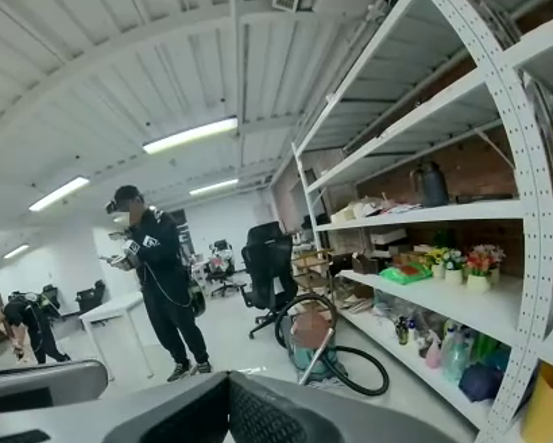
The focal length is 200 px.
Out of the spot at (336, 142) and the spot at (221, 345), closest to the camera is the spot at (221, 345).
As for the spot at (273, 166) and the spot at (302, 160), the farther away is the spot at (273, 166).
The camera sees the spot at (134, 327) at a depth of 4.4 ft.
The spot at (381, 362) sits 4.1 ft from the camera.
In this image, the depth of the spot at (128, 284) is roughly 14.1 ft.
